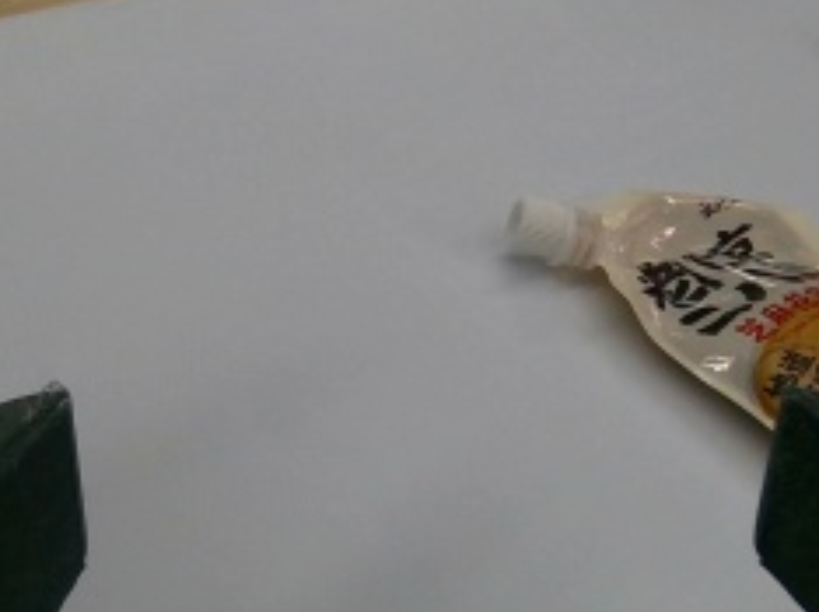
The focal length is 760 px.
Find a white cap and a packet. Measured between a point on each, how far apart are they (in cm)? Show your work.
White cap: at (551, 232), depth ≈ 23.6 cm
Packet: at (764, 312), depth ≈ 21.6 cm
Offset in the image plane ≈ 6.2 cm
Depth offset = 23.6 − 21.6 = 2.0 cm
Straight-line distance = √(offset in the image plane² + depth offset²) = √(6.2² + 2.0²) = 6.5 cm
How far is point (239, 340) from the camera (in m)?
0.223
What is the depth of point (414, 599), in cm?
17.0
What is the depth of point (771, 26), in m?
0.386
